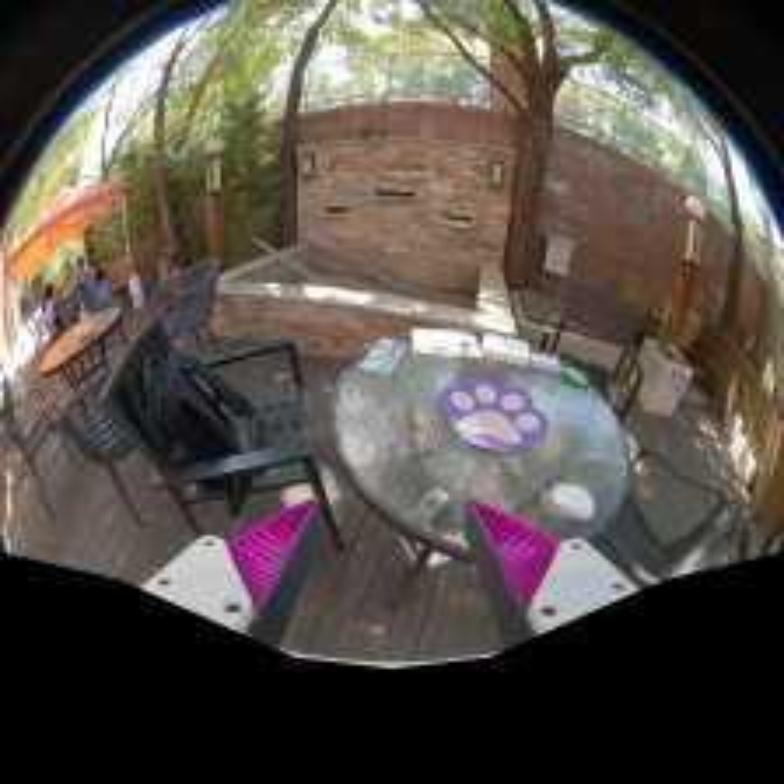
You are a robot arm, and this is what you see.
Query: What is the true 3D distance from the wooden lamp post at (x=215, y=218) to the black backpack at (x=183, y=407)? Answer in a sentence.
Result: I'd say 3195 mm.
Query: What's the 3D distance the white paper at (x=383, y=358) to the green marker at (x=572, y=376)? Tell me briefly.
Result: 588 mm or so.
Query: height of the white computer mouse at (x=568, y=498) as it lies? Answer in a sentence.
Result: It's 30 mm tall.
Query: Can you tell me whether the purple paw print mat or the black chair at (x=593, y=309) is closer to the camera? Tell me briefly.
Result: Going with the purple paw print mat.
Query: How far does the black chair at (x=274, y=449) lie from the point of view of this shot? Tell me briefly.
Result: 687 mm from the camera.
